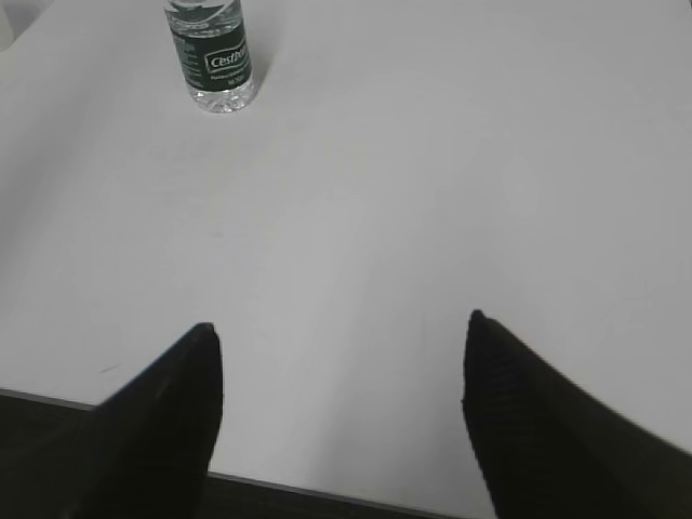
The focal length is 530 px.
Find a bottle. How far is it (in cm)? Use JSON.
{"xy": [213, 60], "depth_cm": 44.1}
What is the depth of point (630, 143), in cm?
47.3
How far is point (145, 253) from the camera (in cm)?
40.2
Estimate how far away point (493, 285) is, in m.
0.387
